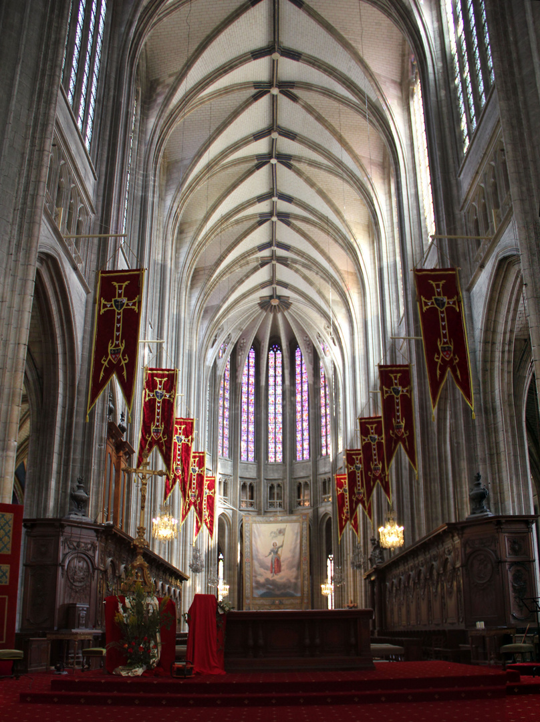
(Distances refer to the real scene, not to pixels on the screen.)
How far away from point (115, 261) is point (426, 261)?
30.2ft

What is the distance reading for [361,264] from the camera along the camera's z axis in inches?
1302

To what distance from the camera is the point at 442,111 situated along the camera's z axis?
18.7 m

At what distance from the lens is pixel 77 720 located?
6.77 m

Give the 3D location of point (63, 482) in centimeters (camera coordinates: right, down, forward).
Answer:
(-442, 260, 1505)

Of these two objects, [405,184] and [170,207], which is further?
[170,207]

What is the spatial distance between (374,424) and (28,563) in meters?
12.5

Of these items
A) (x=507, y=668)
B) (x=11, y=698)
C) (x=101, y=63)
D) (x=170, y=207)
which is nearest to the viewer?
(x=11, y=698)

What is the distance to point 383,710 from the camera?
25.0ft

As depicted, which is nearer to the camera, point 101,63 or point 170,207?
point 101,63

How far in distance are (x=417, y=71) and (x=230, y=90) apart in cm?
803

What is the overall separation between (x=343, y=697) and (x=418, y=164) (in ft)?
60.9

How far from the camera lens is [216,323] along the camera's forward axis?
40531mm

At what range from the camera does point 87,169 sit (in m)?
17.2

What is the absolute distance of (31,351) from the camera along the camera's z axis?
17.0 metres

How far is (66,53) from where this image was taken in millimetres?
15156

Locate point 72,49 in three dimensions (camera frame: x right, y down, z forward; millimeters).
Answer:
(-4398, -6928, 15641)

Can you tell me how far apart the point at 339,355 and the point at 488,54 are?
26.6m

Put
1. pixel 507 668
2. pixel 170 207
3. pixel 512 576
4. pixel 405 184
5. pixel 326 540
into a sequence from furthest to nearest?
pixel 326 540 > pixel 170 207 > pixel 405 184 > pixel 512 576 > pixel 507 668

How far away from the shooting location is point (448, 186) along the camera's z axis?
59.3ft

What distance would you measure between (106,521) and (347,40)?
58.5ft

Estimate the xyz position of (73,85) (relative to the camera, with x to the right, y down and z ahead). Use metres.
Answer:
(-4.56, -6.39, 16.31)

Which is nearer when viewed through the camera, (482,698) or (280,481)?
(482,698)
